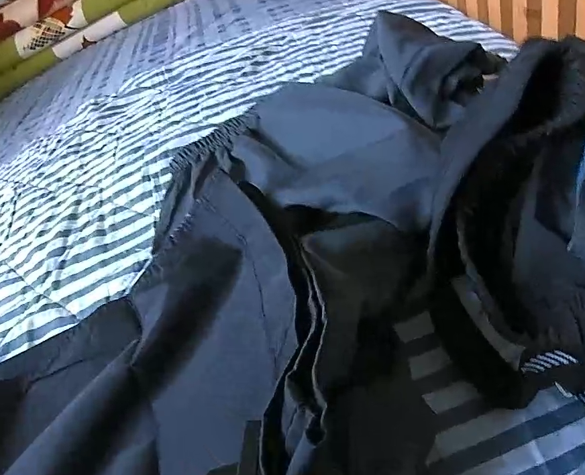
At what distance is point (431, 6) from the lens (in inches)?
20.60

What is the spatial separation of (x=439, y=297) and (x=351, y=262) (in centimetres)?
5.4

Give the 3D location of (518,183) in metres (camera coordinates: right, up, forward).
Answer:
(0.105, 0.030, 0.175)

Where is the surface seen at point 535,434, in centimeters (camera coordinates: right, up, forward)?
(10.7, -7.8, 14.3)

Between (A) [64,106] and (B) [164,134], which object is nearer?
(B) [164,134]

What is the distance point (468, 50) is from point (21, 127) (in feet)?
2.835

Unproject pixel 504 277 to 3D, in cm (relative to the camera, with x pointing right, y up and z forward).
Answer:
(9.4, -1.3, 16.8)

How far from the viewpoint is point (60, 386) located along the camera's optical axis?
0.223m

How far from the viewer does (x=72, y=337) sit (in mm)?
246

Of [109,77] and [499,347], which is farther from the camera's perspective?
[109,77]

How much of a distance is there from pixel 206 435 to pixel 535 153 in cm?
19.4

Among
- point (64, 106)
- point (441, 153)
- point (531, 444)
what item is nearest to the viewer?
point (531, 444)

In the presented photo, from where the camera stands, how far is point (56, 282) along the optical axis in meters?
0.308

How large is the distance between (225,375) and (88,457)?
0.088 m

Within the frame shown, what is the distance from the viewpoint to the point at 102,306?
253 mm

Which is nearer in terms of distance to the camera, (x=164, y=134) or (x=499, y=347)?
(x=499, y=347)

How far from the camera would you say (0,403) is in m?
0.222

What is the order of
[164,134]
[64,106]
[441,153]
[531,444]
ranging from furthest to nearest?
[64,106] → [164,134] → [441,153] → [531,444]

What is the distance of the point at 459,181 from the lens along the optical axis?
16.8cm

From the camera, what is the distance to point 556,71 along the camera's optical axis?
158 millimetres

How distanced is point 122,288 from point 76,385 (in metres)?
0.079

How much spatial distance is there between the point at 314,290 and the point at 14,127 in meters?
0.964

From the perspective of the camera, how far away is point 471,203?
17.3cm
